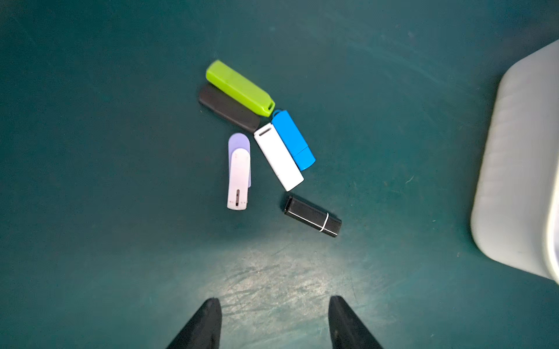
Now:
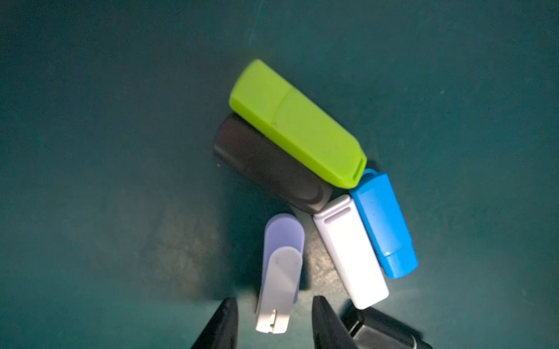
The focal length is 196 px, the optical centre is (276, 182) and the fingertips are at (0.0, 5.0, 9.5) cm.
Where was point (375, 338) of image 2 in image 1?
[302, 210]
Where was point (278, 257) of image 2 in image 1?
[236, 154]
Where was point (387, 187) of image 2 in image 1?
[288, 116]
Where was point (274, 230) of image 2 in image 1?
[232, 140]
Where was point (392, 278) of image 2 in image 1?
[303, 170]
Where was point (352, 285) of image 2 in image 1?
[280, 173]
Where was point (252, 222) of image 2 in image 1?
[222, 142]
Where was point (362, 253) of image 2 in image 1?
[282, 153]
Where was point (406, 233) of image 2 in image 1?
[304, 141]
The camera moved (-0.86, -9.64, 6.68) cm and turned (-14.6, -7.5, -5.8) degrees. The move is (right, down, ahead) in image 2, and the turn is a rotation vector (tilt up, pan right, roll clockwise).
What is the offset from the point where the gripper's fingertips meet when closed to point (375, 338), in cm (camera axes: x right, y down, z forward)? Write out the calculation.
In image 1: (302, 210)
Lens distortion: small
Without the rotation = (302, 210) rotated by (14.6, 7.5, 5.8) degrees = (328, 164)
Parallax in y = 164 - 338 = -174 px
Pixels from centre = 164 - 182 = -18 px
Depth = (focal length × move down - pixels from centre × move ahead) / parallax = (196 × (-9.64) - (-18) × 6.68) / (-174) = (-1889.44 - (-120.24)) / (-174) = -1769.2 / (-174) = 10.2 cm
Right of the camera ≈ 5.2 cm
Down from the camera ≈ 7.6 cm
From the fingertips = (right, down, depth) - fingertips = (5.2, 7.6, 10.2) - (0.0, 5.0, 9.5) = (5.2, 2.6, 0.7) cm
Would the fingertips close on that exact spot? no
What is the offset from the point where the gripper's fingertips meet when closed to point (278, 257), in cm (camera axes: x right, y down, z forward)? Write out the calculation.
In image 1: (236, 154)
Lens distortion: small
Without the rotation = (236, 154) rotated by (14.6, 7.5, 5.8) degrees = (266, 98)
Parallax in y = 98 - 257 = -159 px
Pixels from centre = 98 - 182 = -84 px
Depth = (focal length × move down - pixels from centre × move ahead) / parallax = (196 × (-9.64) - (-84) × 6.68) / (-159) = (-1889.44 - (-561.12)) / (-159) = -1328.32 / (-159) = 8.4 cm
Right of the camera ≈ 0.1 cm
Down from the camera ≈ 3.0 cm
From the fingertips = (right, down, depth) - fingertips = (0.1, 3.0, 8.4) - (0.0, 5.0, 9.5) = (0.1, -2.0, -1.1) cm
Would the fingertips close on that exact spot? no
